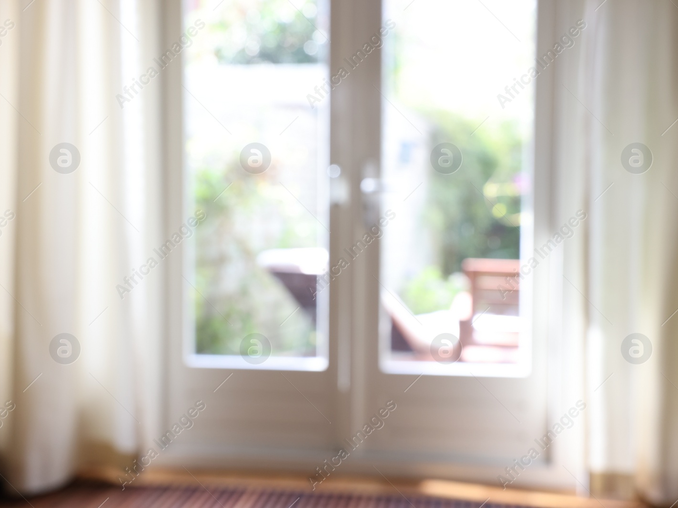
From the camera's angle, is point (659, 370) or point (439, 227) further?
point (439, 227)

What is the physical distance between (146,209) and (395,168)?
89 cm

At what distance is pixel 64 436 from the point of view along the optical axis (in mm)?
2005

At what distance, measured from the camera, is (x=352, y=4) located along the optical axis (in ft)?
6.84

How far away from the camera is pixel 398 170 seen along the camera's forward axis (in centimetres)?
212

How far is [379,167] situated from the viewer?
6.93ft

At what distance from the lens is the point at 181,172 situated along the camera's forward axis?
219 cm

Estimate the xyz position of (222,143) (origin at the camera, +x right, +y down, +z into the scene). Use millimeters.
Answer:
(-423, -404, 2187)

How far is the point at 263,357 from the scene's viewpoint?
7.30 ft

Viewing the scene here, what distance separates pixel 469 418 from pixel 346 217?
836 millimetres

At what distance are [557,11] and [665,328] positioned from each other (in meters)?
1.08

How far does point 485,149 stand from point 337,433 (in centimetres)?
115

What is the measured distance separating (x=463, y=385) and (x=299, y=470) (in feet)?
2.17

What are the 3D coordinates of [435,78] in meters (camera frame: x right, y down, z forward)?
(0.33, -0.61, 2.07)

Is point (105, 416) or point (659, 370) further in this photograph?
point (105, 416)

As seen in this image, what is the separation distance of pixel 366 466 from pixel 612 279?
105 centimetres

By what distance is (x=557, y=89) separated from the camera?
2.00 m

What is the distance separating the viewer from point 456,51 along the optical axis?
6.75 ft

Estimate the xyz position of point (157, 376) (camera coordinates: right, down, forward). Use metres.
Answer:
(-0.66, 0.45, 2.21)

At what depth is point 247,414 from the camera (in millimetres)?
2222
